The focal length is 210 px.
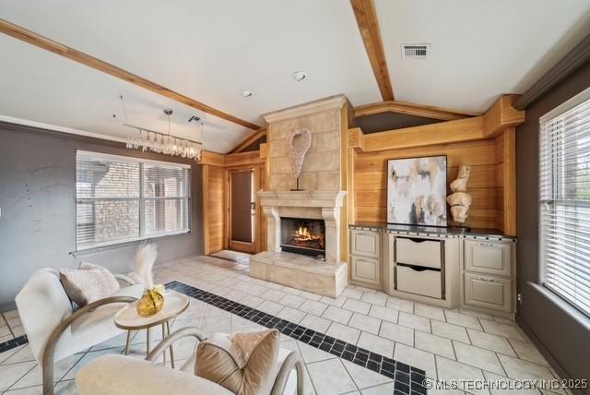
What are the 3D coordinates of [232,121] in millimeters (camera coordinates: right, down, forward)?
(-1159, -1416, 3965)

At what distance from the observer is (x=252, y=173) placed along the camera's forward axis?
5141mm

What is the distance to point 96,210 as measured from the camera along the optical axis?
3617mm

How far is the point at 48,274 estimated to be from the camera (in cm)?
172

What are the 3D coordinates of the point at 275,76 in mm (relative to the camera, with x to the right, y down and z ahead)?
(-254, -1551, 2725)

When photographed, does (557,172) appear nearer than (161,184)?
Yes

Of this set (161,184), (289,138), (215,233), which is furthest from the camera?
(215,233)

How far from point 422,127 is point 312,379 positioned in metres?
3.30

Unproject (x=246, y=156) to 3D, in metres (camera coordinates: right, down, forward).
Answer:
(-1.13, -0.95, 4.96)

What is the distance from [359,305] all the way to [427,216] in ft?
5.31

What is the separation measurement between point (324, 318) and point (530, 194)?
253 centimetres

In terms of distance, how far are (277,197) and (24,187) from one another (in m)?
3.46

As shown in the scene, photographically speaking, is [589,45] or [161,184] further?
[161,184]

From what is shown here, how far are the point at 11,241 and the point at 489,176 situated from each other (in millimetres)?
6480

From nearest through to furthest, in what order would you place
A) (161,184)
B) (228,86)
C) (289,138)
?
(228,86) < (289,138) < (161,184)

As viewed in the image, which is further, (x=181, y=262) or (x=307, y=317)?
(x=181, y=262)

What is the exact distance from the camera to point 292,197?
11.4 ft

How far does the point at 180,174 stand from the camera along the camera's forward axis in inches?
190

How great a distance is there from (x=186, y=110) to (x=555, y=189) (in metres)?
4.54

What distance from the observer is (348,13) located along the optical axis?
1.82 m

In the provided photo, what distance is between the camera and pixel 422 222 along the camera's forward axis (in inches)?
124

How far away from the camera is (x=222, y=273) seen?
392 centimetres

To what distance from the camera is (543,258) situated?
201cm
